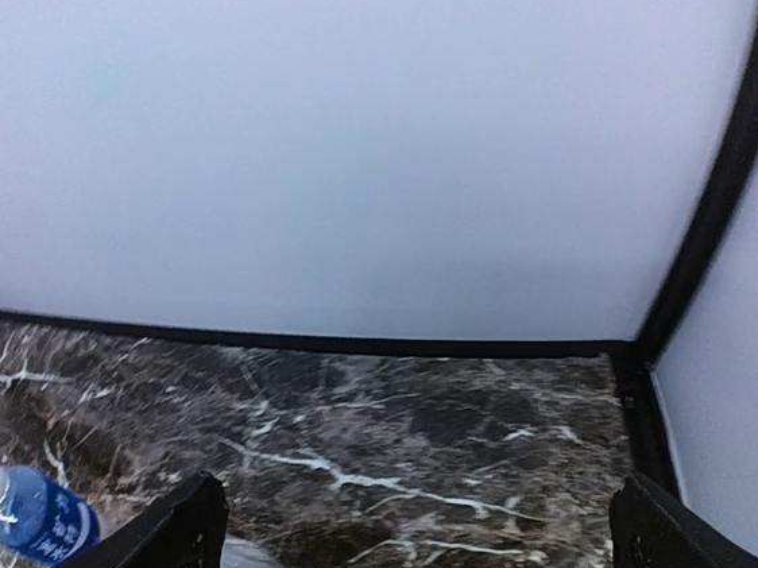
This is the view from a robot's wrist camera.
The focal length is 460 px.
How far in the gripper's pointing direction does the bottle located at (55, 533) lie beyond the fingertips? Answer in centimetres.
5 centimetres or so.
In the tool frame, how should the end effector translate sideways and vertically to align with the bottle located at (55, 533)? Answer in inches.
Shift 10 inches to the left and 6 inches down.
